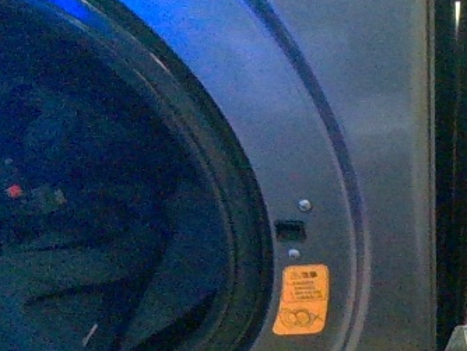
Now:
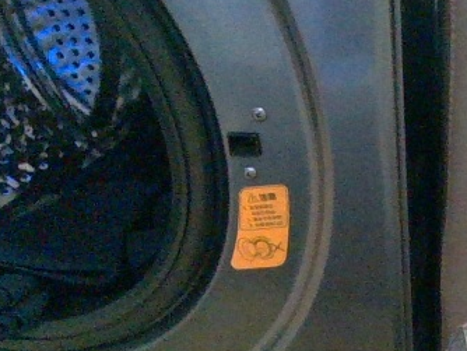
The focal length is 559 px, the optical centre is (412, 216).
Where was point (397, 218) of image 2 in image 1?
[428, 294]
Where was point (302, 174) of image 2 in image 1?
[342, 254]
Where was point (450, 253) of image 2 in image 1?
out of view
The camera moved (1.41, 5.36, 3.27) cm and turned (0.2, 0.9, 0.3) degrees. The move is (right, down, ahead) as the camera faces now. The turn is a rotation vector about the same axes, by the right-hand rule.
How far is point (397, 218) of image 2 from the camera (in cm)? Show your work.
Match in image 1: (428, 294)
Lens distortion: small
Corrected for the turn = (428, 294) rotated by (-0.2, -0.9, -0.3) degrees = (420, 296)
Disparity in y = 296 − 218 = 78 px
Pixels from centre = 296 − 216 = 80 px
Depth = (focal length × move down − pixels from centre × move ahead) / disparity = (559 × 5.36 − 80 × 3.27) / 78 = (2996.24 − 261.6) / 78 = 2734.64 / 78 = 35.1 cm
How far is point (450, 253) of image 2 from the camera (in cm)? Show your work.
Match in image 1: out of view, so can't triangulate
Depth by eye ≈ 38.6 cm
